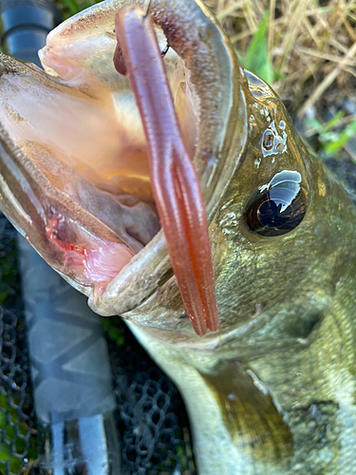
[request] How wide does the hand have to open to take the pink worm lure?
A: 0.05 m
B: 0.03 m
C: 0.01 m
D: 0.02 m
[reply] C: 0.01 m
